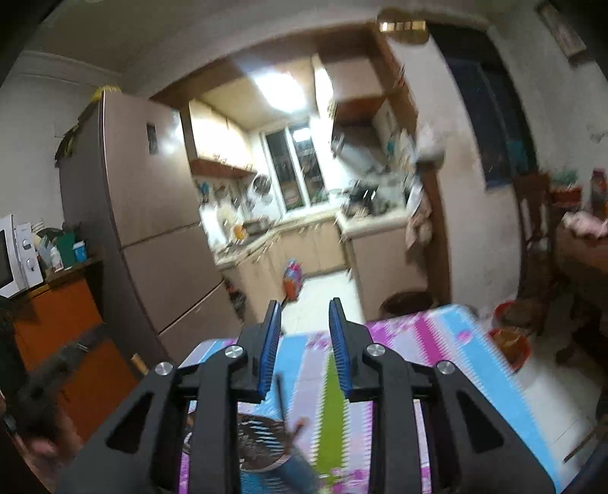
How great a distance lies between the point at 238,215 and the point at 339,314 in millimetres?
3237

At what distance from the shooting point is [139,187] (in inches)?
29.52

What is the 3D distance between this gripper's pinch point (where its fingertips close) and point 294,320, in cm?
214.9

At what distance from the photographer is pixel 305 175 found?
3411 mm

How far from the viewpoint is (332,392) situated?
1.234ft

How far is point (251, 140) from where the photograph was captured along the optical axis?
3.232 meters

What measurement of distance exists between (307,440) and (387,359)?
1.107 ft

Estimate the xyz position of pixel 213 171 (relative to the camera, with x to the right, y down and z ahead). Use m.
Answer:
(-1.022, -0.883, 2.332)

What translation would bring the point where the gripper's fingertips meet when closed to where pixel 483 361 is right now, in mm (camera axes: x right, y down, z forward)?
(328, 168, 171)

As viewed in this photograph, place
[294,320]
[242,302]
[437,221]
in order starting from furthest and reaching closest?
1. [294,320]
2. [242,302]
3. [437,221]

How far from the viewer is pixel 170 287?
2.796ft

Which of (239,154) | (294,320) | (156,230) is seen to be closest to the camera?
(156,230)

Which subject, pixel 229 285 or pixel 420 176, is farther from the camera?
pixel 229 285

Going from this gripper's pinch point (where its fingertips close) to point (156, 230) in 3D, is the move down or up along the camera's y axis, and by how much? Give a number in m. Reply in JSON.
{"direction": "up", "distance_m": 0.125}

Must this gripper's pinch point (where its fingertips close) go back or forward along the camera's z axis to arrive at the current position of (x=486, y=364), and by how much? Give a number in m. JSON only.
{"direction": "forward", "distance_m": 0.163}

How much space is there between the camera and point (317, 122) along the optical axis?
122.84 inches

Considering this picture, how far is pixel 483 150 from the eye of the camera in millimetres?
1075

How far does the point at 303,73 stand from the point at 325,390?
8.335 feet

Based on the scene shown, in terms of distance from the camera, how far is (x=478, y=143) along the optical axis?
1.066 meters

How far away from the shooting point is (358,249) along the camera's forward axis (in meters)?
1.540

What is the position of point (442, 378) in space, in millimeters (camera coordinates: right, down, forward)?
(45, 42, 59)

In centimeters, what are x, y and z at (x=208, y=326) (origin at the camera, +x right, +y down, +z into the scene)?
(-47.1, 36.3, 102.3)

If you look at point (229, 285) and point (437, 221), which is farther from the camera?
point (229, 285)

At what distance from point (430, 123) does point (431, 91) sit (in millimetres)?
242

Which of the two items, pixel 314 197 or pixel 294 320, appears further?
pixel 314 197

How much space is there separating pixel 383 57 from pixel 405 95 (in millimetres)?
312

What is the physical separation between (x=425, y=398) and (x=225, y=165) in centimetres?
251.7
